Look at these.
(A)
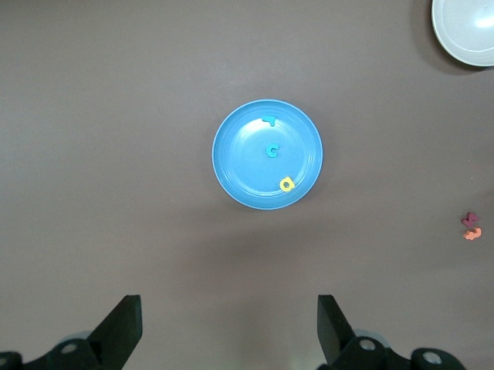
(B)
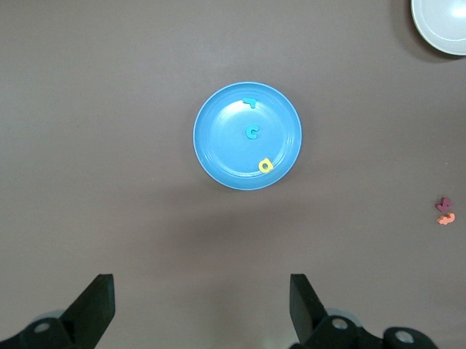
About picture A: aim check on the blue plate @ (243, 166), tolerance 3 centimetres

Nope

